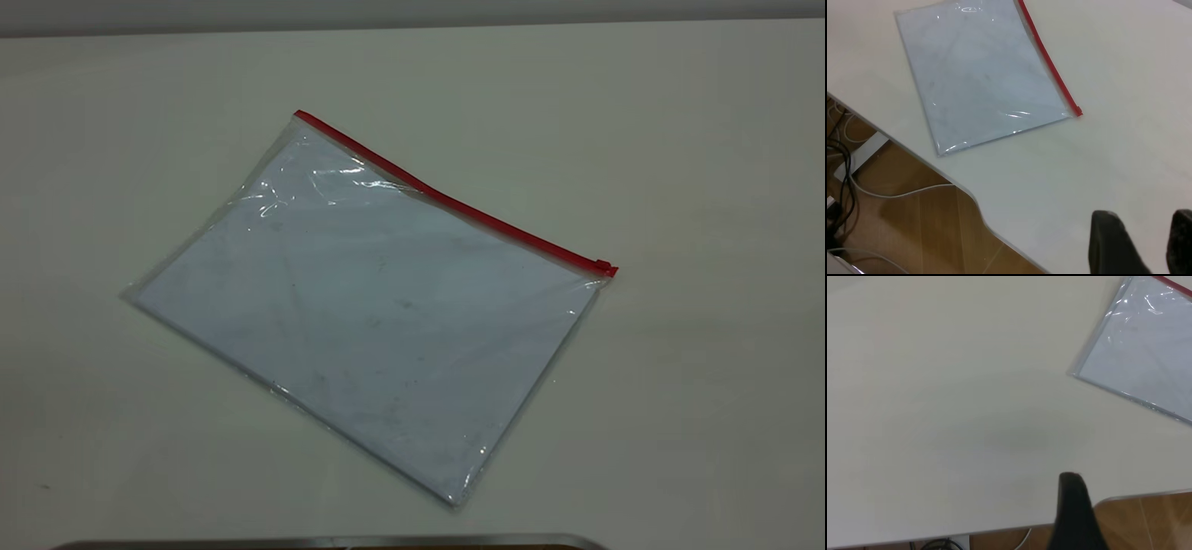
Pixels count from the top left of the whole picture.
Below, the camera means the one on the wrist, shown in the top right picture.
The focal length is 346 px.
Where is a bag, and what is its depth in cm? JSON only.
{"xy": [981, 75], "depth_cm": 59.3}
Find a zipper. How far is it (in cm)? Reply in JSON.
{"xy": [1049, 63], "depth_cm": 61.0}
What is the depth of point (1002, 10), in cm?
67.0
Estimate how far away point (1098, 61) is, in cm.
62.0
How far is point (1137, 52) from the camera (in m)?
0.63
